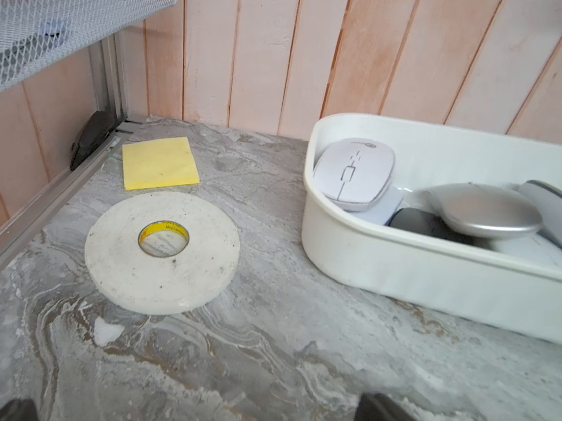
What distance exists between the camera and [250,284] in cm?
25.7

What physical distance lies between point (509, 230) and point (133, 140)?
1.181 feet

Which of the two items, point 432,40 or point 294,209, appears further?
point 432,40

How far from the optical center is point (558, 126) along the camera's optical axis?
44.1 cm

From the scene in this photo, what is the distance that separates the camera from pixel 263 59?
1.395 ft

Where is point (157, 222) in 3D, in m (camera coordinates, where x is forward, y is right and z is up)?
(0.273, -0.106, -0.010)

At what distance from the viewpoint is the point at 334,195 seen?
0.285 m

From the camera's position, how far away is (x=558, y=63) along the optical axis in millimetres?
412

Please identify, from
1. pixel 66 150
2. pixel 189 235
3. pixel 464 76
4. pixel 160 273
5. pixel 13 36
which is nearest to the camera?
pixel 13 36

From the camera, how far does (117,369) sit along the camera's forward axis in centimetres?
18.5

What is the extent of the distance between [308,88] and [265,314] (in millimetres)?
291

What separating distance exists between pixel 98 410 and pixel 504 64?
0.470m

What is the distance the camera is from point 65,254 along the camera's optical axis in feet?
0.784

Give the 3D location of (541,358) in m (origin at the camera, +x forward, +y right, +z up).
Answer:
(0.264, 0.160, -0.089)

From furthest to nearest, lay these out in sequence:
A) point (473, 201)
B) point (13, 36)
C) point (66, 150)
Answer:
point (66, 150), point (473, 201), point (13, 36)

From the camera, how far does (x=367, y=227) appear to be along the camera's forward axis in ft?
0.736

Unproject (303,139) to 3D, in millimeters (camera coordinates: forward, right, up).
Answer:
(471, 25, 88)

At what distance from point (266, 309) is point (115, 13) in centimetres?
23.7

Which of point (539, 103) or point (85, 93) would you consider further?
point (539, 103)

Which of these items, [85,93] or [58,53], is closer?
[58,53]

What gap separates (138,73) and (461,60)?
1.248 ft

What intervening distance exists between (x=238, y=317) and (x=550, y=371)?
194mm

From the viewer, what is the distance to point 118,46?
0.419 metres
